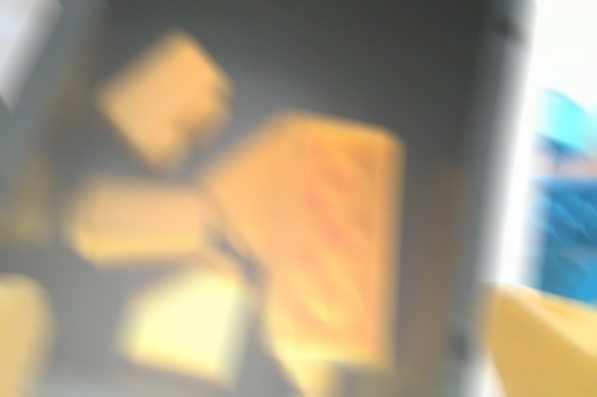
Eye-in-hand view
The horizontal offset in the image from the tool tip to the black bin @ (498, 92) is 6.5 cm to the right.
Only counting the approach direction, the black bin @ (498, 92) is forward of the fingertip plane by 5.0 cm.
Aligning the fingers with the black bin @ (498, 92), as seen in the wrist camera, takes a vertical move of 2.9 cm up.
